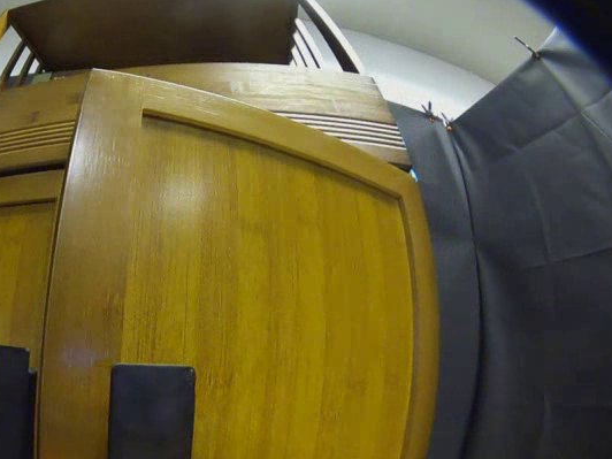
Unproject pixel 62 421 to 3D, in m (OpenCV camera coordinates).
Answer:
(-0.093, 0.088, 0.104)

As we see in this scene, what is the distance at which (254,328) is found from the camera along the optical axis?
0.178 meters

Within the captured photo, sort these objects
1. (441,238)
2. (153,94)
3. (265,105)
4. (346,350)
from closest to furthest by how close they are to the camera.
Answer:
(153,94) → (346,350) → (265,105) → (441,238)

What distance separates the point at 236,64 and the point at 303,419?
0.382 meters

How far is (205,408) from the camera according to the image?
14.6cm

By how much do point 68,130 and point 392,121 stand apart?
0.323 metres

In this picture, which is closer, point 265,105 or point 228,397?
point 228,397

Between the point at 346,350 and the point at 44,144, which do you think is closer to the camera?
the point at 346,350

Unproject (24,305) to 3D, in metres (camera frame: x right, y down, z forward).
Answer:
(-0.218, 0.062, 0.221)

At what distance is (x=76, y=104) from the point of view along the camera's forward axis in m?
0.314

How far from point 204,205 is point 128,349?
9.0 centimetres

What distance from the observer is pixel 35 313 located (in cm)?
22.0

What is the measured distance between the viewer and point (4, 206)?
249 millimetres

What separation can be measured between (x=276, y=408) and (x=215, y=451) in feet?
0.135

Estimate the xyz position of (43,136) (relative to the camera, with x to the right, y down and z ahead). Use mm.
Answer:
(-239, -121, 288)

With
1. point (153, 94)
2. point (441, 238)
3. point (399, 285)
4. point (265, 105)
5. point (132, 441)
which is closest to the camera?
point (132, 441)

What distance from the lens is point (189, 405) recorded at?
0.343ft

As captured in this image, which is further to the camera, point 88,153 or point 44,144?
point 44,144

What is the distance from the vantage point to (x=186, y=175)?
183 millimetres

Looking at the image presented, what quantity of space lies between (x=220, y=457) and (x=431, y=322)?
0.199 metres

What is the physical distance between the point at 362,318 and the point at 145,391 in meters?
0.159

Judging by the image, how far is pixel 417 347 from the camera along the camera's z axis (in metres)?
0.261

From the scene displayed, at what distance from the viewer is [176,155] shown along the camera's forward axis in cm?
18.4
